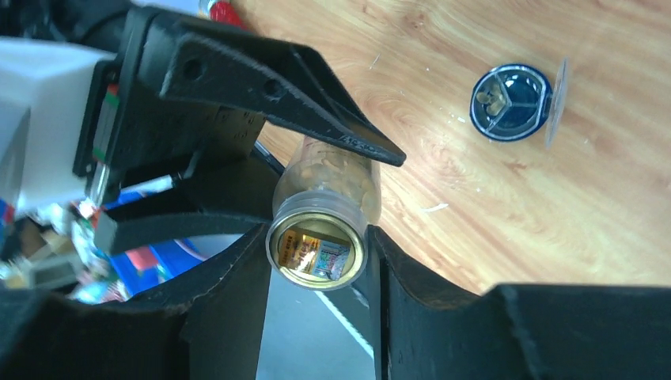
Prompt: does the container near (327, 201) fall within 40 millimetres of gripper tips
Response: Yes

